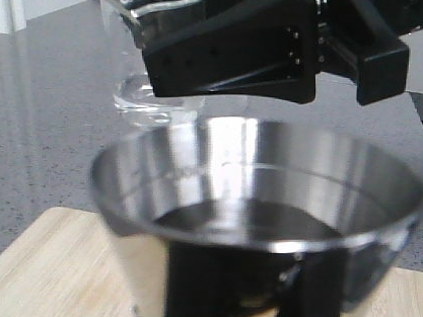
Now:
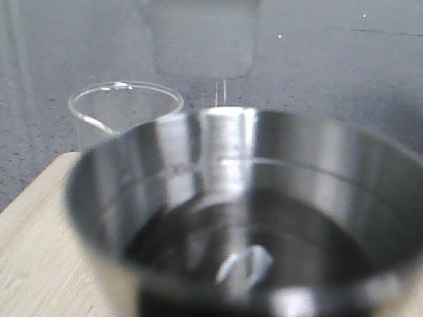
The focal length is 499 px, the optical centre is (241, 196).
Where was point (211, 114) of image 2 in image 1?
moved
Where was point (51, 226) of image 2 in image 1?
[31, 282]
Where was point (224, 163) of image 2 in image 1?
moved
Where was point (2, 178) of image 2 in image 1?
out of view
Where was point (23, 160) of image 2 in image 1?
[15, 209]
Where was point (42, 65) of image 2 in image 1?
[41, 109]
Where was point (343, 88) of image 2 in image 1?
hidden
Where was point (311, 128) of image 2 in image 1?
moved
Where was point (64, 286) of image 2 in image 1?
out of view
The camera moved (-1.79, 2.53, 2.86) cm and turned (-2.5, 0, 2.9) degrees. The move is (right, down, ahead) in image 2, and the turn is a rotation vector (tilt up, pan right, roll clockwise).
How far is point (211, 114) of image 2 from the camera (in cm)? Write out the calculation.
In image 1: it moved, so can't triangulate
Depth ~ 10.9 cm
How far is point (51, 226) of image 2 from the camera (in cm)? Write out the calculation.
In image 1: (31, 282)
Lens distortion: small
With the camera's turn undone = (31, 282) rotated by (2.5, 0, -2.9) degrees = (37, 270)
Shift in y = 270 - 226 = 44 px
Pixels from centre = 270 - 196 = 74 px
Depth = (focal length * move down - pixels from centre * move ahead) / shift = (499 * 2.53 - 74 * 2.86) / 44 = (1262.47 - 211.64) / 44 = 1050.83 / 44 = 23.9 cm
